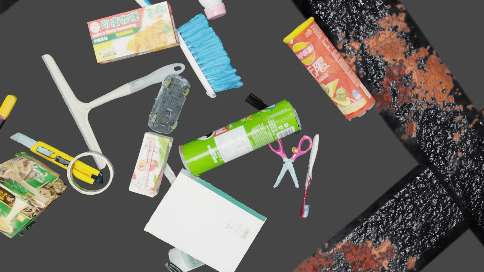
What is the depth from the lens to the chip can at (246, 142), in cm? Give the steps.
Opposite edges: (182, 163), (297, 112)
Real span parallel to the image plane ≈ 24.7 cm
Span in the image = sqrt((297 - 182)^2 + (163 - 112)^2) = 126 px
Focal length ≈ 350 px
Distance from the camera = focal length * real span / span in the image = 350 * 24.7 / 126 = 68.6 cm
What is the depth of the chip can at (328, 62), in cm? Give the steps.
Opposite edges: (296, 27), (365, 112)
Real span parallel to the image plane ≈ 22.1 cm
Span in the image = sqrt((365 - 296)^2 + (112 - 27)^2) = 109 px
Distance from the camera = focal length * real span / span in the image = 350 * 22.1 / 109 = 71.0 cm
